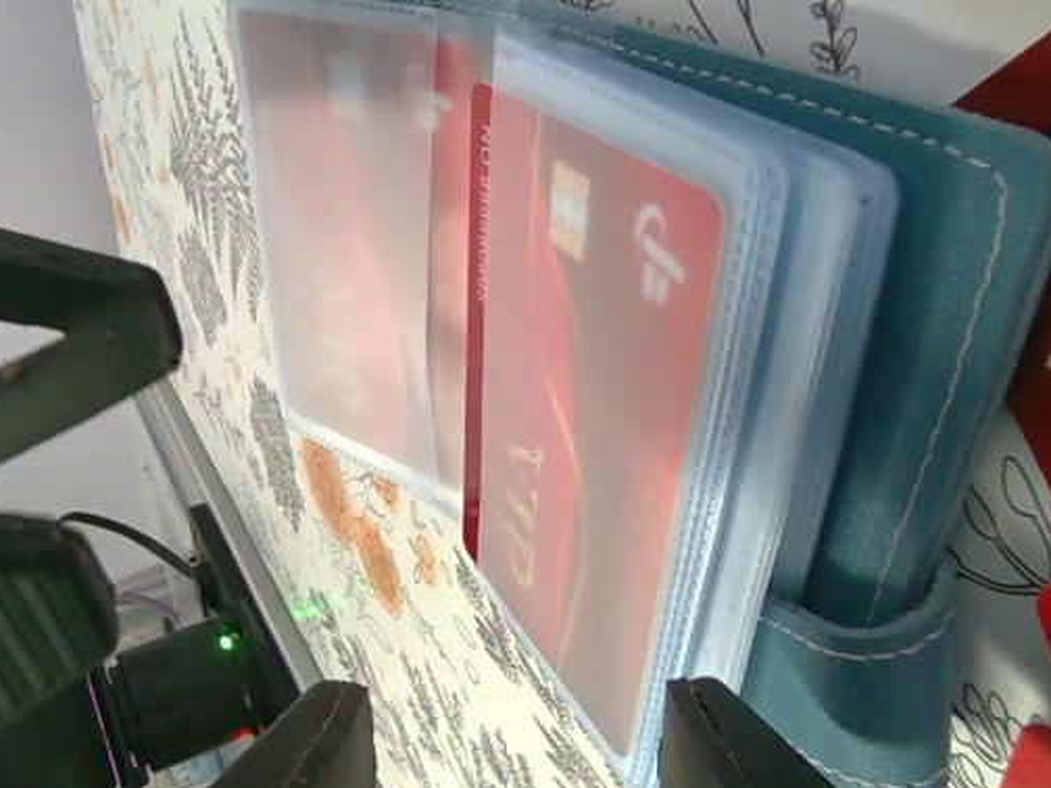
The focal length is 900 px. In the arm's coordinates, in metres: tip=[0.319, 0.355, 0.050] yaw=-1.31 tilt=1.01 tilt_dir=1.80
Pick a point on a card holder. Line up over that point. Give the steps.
Card holder: at (847, 670)
Going straight down, the gripper lands at: (695, 650)
Offset right in the picture ≈ 0.018 m
Offset up in the picture ≈ 0.009 m (as if seen from straight overhead; perspective puts the point's pixel below the landing spot)
Picture right, in the arm's axes = (cos(yaw), sin(yaw)) = (cos(-1.31), sin(-1.31)) = (0.258, -0.966)
Picture up, in the arm's axes = (-sin(yaw), cos(yaw)) = (0.966, 0.258)
Move = offset right * picture right + offset up * picture up = 0.018 * (0.258, -0.966) + 0.009 * (0.966, 0.258) = (0.013, -0.015) m
Target = tip + move = (0.319, 0.355) + (0.013, -0.015) = (0.332, 0.340) m
Length of the move = sqrt(0.013^2 + (-0.015)^2) = 0.01985 m
Lined up before the move (within 0.02 m)? 0.01985 < 0.02, so yes
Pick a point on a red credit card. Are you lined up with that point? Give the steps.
Red credit card: at (601, 228)
Going straight down, the gripper lands at: (695, 650)
Offset right in the picture ≈ -0.021 m
Offset up in the picture ≈ 0.047 m
Picture right, in the arm's axes = (cos(yaw), sin(yaw)) = (cos(-1.31), sin(-1.31)) = (0.258, -0.966)
Picture up, in the arm's axes = (-sin(yaw), cos(yaw)) = (0.966, 0.258)
Move = offset right * picture right + offset up * picture up = -0.021 * (0.258, -0.966) + 0.047 * (0.966, 0.258) = (0.040, 0.032) m
Target = tip + move = (0.319, 0.355) + (0.040, 0.032) = (0.359, 0.387) m
Length of the move = sqrt(0.040^2 + 0.032^2) = 0.051 m
Lined up (within 0.02 m)? 0.051 >= 0.02, so no
